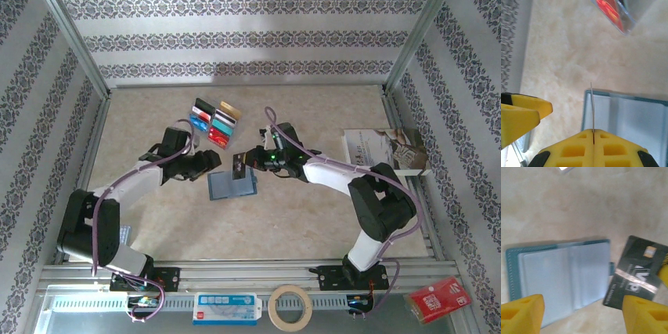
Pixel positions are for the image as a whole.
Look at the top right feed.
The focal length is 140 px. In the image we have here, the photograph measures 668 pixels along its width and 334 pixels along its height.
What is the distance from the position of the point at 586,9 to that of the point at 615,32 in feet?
0.34

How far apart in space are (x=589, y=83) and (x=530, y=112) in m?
0.13

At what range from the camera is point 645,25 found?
175mm

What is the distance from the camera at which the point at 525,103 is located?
0.666 feet

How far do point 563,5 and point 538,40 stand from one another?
165mm

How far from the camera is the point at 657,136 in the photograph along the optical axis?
140mm

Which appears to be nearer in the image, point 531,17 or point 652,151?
point 652,151

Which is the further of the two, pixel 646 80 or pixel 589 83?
pixel 589 83

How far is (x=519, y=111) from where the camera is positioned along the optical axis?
134mm

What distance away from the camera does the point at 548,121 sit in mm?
367

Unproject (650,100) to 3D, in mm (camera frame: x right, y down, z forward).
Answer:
(78, 20, 157)

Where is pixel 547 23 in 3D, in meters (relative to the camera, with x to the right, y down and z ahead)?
(-0.112, -0.183, 0.421)

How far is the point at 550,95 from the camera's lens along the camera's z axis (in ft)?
1.20

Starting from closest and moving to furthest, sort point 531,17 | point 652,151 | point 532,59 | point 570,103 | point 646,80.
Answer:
point 652,151 → point 646,80 → point 570,103 → point 532,59 → point 531,17

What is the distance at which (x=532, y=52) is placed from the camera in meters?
0.50

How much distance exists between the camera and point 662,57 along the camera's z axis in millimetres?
155

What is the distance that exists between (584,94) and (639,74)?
116 millimetres
